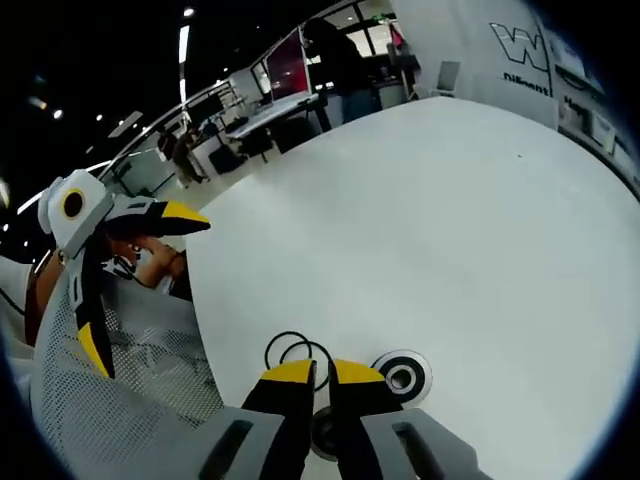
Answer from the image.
Which is nearer to us in this shot, the point at x=409, y=309 or the metal wheel at x=402, y=375? Return JSON.

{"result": "metal wheel at x=402, y=375"}

Depth to the point at x=239, y=300, please. [mm] Return JSON.

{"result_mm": 221}

Depth estimate for the point at x=254, y=109, please. [mm] Return JSON.

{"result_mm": 2945}

Give me the depth of the point at x=195, y=195. [mm] Return JSON.

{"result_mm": 2690}

Given 900 mm, is the point at x=375, y=123 nearer the camera than that? Return JSON.

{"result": true}

Of the point at x=482, y=181 and the point at x=205, y=160, which is a longer way from the camera? Return JSON.

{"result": "point at x=205, y=160"}

what is distance between the point at x=205, y=160 and the metal wheel at x=402, y=375
[mm] Return JSON.

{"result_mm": 3524}

Please give distance of the point at x=482, y=181 from the point at x=195, y=195. [mm] Return JSON.

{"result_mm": 3355}

